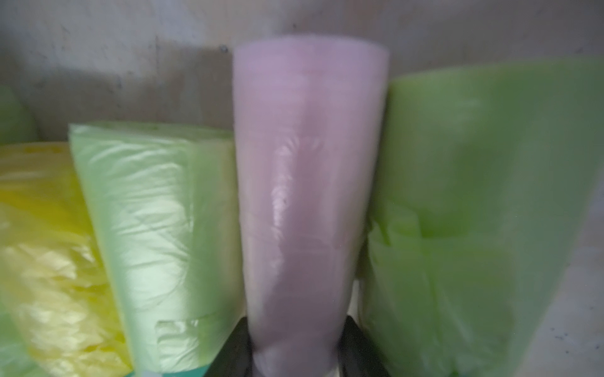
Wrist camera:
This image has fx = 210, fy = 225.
1. To line the tool tip up with the green roll @ (x=158, y=173), do you move up or down in the image?
up
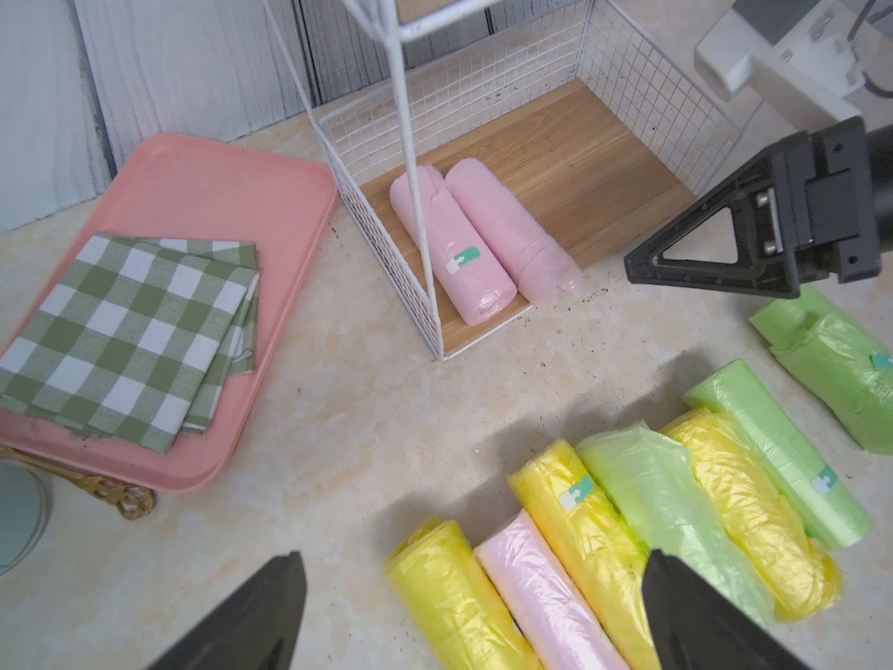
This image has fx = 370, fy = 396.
2. To line the tool tip up with the pink roll @ (x=537, y=589), do you move up or down in the image?
down
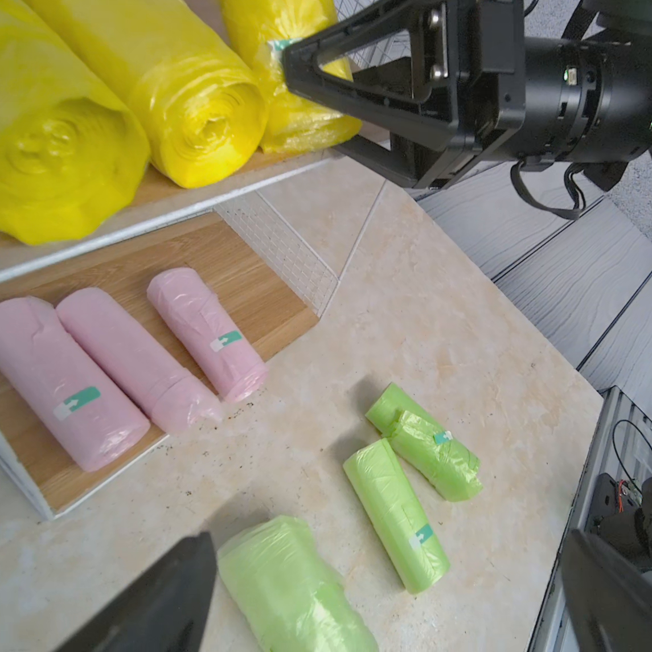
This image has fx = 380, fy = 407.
3. To line the tool tip up with the floor yellow roll @ (x=275, y=3), do you move up or down in the image?
up
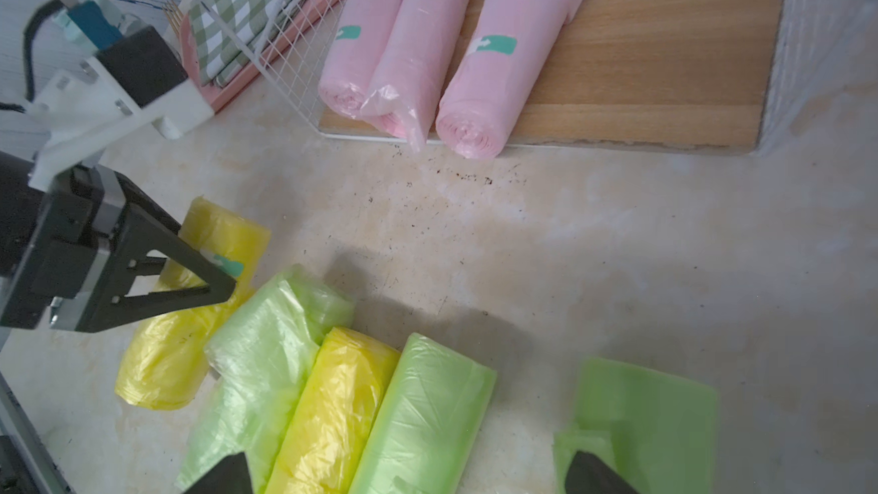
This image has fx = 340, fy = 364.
4. To line the tool tip up with the smooth light-brown wooden board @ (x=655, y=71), do you move up or down in the image?
up
